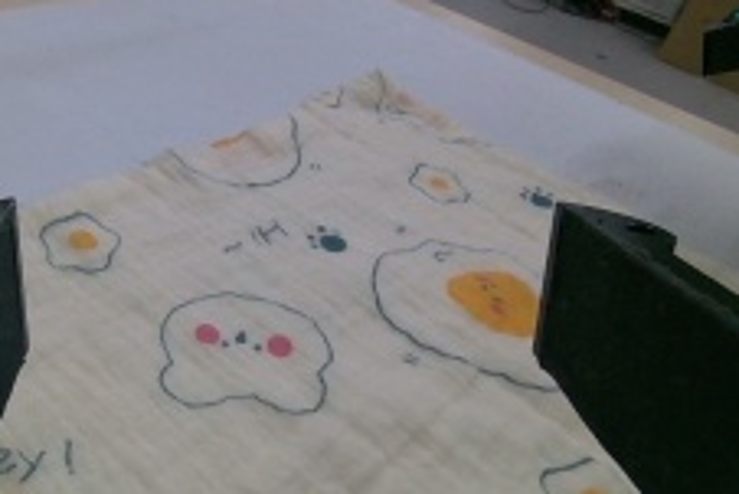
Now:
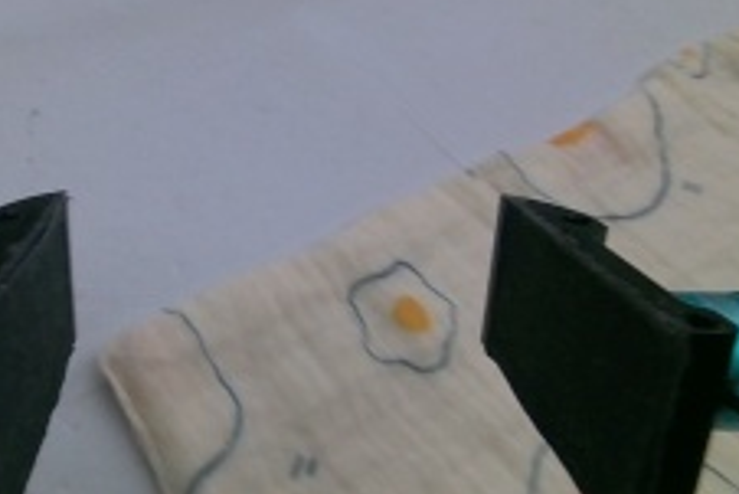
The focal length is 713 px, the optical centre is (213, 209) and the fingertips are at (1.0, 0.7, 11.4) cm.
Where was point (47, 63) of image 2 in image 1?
out of view
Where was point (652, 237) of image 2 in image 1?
[280, 194]
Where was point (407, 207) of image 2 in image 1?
[92, 184]
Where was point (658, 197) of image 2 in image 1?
[290, 173]
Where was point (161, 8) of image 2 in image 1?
out of view
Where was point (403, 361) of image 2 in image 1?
[75, 266]
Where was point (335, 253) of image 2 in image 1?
[31, 210]
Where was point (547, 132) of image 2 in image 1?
[209, 139]
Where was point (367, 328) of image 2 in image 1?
[50, 250]
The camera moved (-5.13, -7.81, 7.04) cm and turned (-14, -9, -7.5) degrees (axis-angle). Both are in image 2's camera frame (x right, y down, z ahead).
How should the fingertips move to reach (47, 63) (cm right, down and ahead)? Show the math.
Same point in image 1: out of view, so can't triangulate
Depth: about 21.2 cm
Right of the camera = (x - centre x) * depth / focal length = (47 - 213) * 21.2 / 713 = -4.9 cm
Down from the camera = (y - centre y) * depth / focal length = (63 - 209) * 21.2 / 713 = -4.3 cm
From the fingertips = (right, down, depth) - fingertips = (-4.9, -4.3, 21.2) - (1.0, 0.7, 11.4) = (-5.9, -5.0, 9.8) cm
Between the fingers? no
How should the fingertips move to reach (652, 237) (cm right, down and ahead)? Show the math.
Same point in image 1: (280, 194)
Lens distortion: small
With the camera's turn undone = (280, 194) rotated by (14, 9, 7.5) degrees = (414, 30)
Parallax in x = 414 - 652 = -238 px
Pixels from centre = 414 - 213 = 201 px
Depth = (focal length * move right - pixels from centre * move ahead) / parallax = (713 * (-5.13) - 201 * 7.04) / (-238) = (-3657.69 - 1415.04) / (-238) = -5072.73 / (-238) = 21.3 cm
Right of the camera: about 13.3 cm
Down from the camera: about 0.8 cm
From the fingertips = (right, down, depth) - fingertips = (13.3, 0.8, 21.3) - (1.0, 0.7, 11.4) = (12.3, 0.1, 9.9) cm
Between the fingers? no
